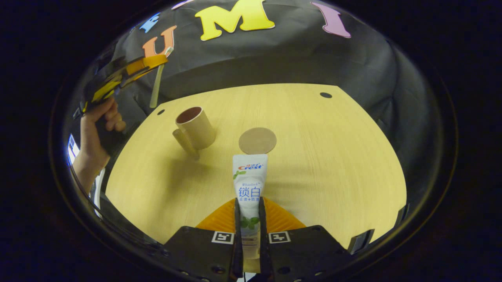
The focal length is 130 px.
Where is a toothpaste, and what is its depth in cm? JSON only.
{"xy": [250, 176], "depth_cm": 15.1}
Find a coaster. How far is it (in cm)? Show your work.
Location: (257, 140)
Edge pixels: (238, 141), (276, 141)
Size in pixels = 276 - 238 = 38 px
Actual size ≈ 9.8 cm
Distance from the camera = focal length · actual size / size in pixels = 130 · 9.8 / 38 = 33.5 cm
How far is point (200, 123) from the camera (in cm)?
28.3
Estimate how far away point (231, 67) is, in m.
0.48
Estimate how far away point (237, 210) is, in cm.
11.3
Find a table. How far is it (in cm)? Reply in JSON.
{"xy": [333, 157], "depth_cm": 25.1}
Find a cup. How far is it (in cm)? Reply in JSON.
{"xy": [195, 127], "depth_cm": 27.9}
